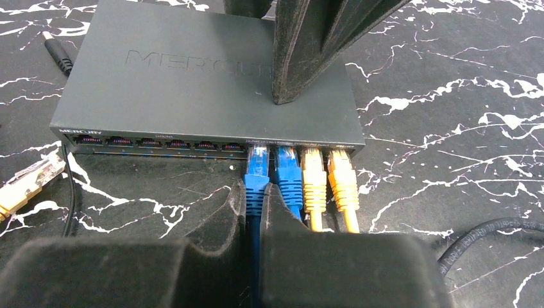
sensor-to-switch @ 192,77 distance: 155 millimetres
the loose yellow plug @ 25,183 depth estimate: 126 millimetres
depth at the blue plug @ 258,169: 145 millimetres
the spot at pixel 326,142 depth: 152 millimetres
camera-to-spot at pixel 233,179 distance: 158 millimetres
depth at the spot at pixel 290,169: 147 millimetres
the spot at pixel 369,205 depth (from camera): 167 millimetres
